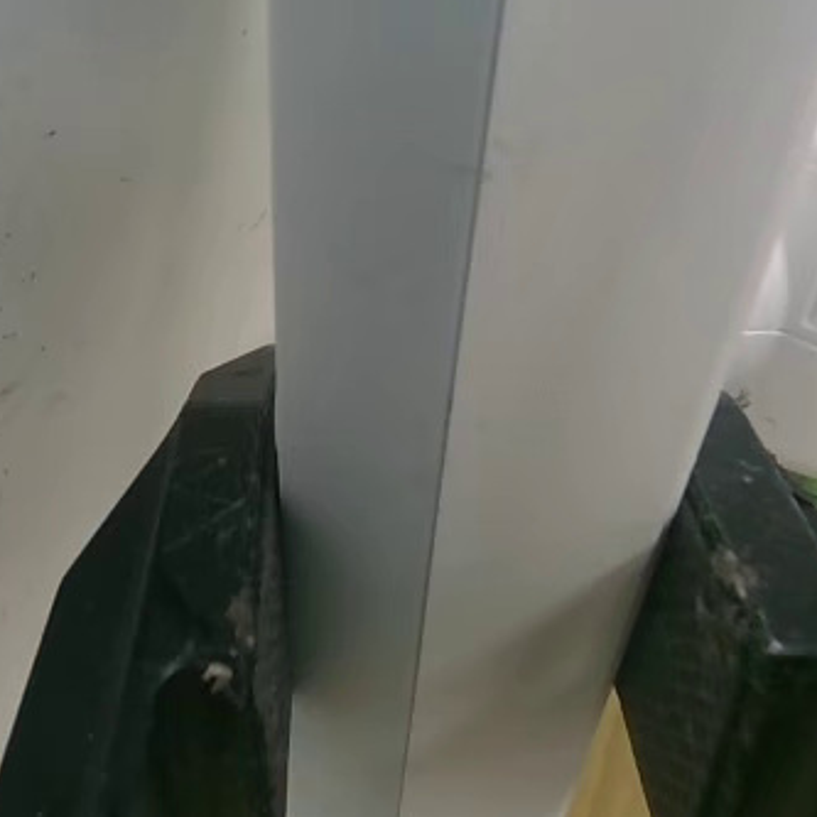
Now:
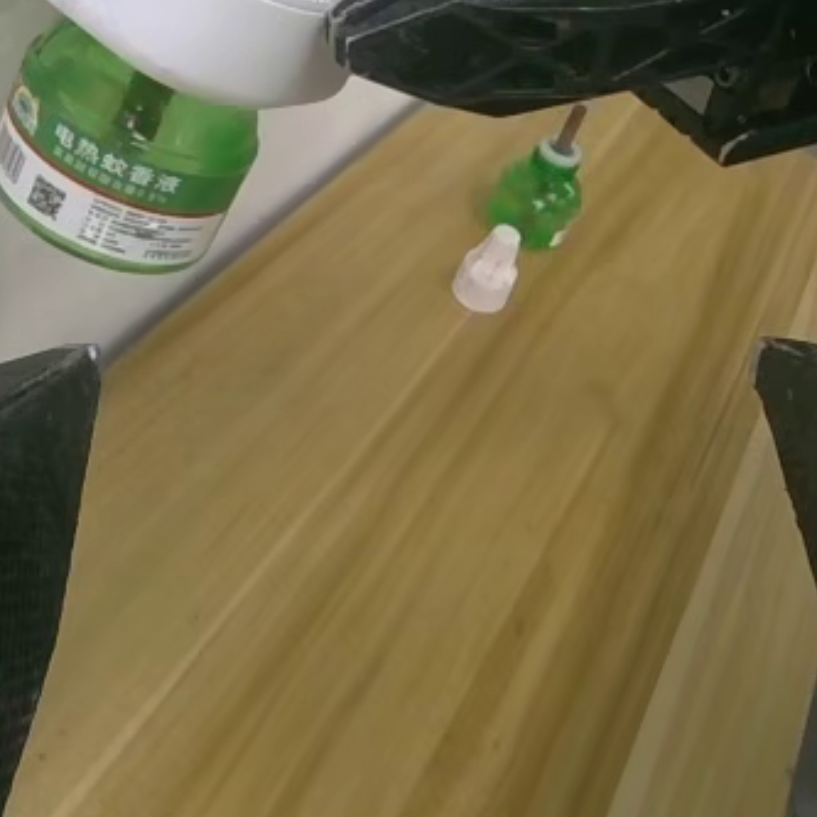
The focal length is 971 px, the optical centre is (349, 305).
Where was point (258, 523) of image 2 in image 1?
out of view
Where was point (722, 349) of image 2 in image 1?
out of view
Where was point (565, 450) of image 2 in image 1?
hidden
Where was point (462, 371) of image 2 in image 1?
hidden
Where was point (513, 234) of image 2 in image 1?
hidden
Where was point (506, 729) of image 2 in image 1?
out of view
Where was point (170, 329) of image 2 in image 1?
hidden
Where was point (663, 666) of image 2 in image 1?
out of view
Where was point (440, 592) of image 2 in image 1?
out of view
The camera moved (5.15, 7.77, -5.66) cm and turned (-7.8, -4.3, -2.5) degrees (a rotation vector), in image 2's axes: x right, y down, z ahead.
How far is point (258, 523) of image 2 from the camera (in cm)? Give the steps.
In image 1: out of view, so can't triangulate
Depth ≈ 35.2 cm
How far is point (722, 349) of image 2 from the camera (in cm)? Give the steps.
In image 1: out of view, so can't triangulate
Depth ≈ 46.6 cm
